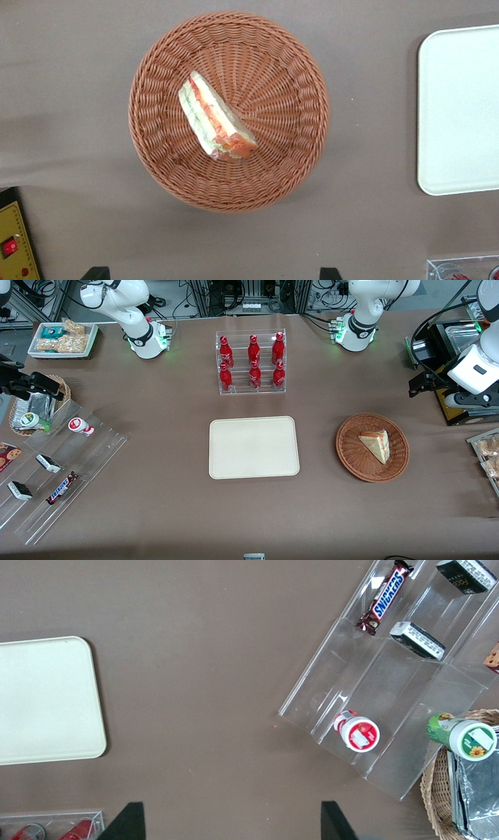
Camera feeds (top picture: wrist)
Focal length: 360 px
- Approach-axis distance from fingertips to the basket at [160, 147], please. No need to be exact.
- ~0.40 m.
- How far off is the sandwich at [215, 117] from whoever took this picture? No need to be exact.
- ~0.47 m.
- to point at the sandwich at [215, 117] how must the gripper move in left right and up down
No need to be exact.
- Left 0.02 m; up 0.06 m.
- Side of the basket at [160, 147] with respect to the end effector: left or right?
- Left.
